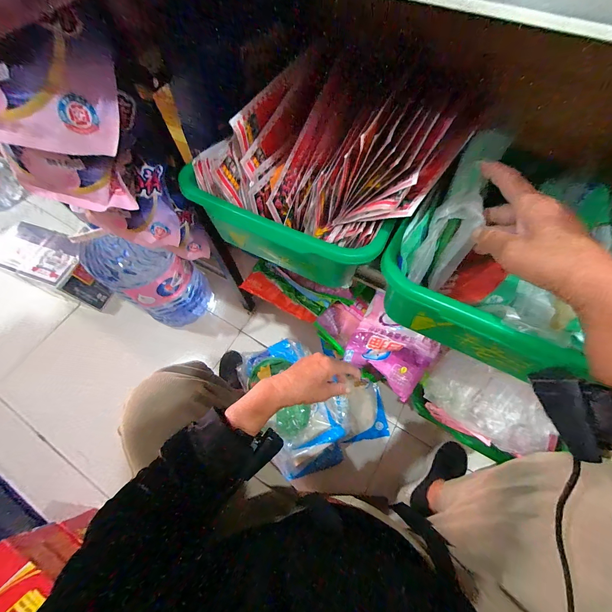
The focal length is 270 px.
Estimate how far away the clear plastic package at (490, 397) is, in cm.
47.1
